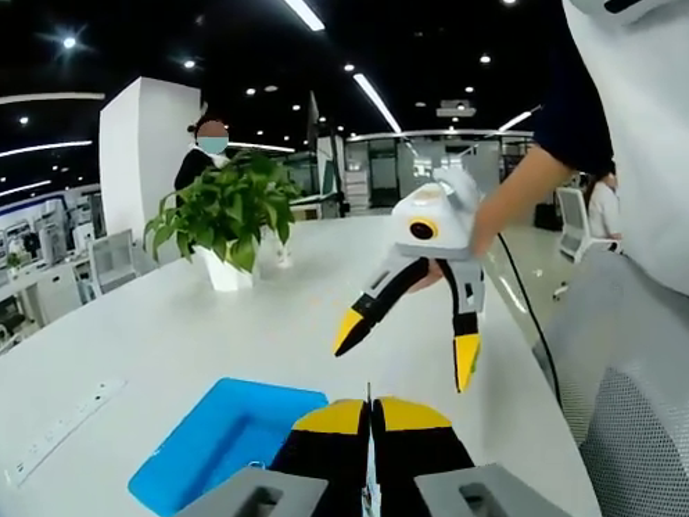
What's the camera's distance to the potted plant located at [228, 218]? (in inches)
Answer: 23.6
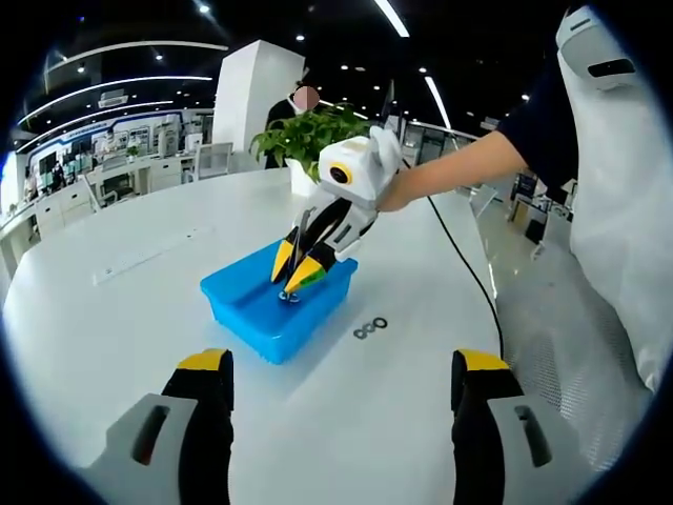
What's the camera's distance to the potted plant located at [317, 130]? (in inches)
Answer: 23.3
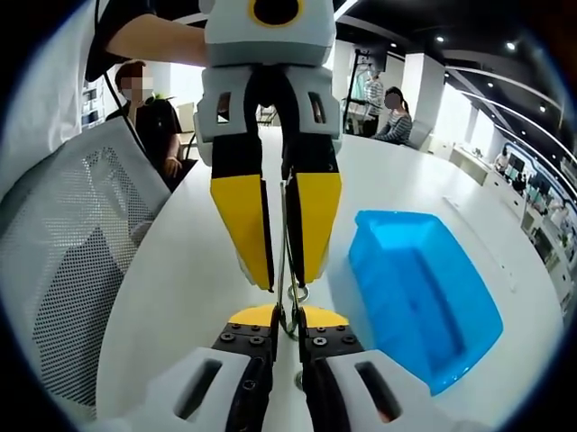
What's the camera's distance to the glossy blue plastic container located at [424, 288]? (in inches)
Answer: 6.4
